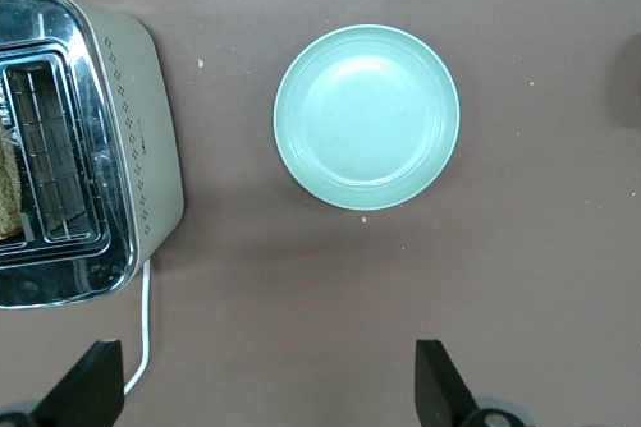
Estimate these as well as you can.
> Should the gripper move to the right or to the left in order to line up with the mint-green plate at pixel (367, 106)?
right
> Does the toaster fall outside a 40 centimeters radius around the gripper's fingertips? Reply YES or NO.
NO
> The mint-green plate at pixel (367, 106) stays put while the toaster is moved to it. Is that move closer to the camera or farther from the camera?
farther
